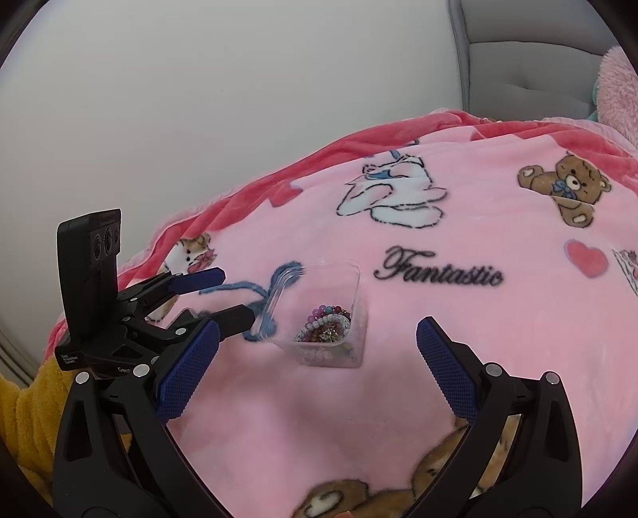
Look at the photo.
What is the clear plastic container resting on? The pink blanket
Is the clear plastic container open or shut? The clear plastic container is open.
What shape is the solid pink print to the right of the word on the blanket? A heart
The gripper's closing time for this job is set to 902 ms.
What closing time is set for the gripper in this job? 902 ms
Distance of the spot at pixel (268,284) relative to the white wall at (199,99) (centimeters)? 60.4
